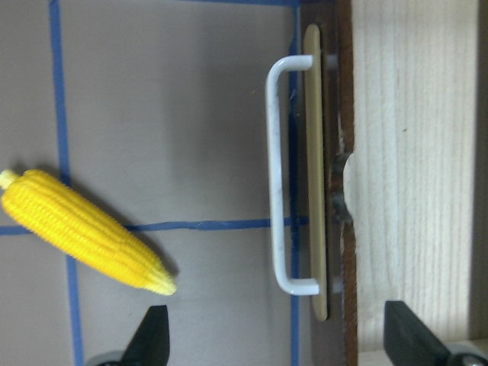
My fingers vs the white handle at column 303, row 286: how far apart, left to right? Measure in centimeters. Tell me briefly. 2.8 centimetres right.
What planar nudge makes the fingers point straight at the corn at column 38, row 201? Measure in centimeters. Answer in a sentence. The offset is 20.3 centimetres left and 2.3 centimetres up.
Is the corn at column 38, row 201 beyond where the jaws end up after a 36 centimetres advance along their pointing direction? Nope
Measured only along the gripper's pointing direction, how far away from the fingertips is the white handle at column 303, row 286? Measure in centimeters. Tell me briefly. 9.0 centimetres from the fingertips.
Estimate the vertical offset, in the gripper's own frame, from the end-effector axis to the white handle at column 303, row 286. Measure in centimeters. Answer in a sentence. In the end effector's frame, the vertical correction needed to align with the white handle at column 303, row 286 is 2.6 centimetres down.
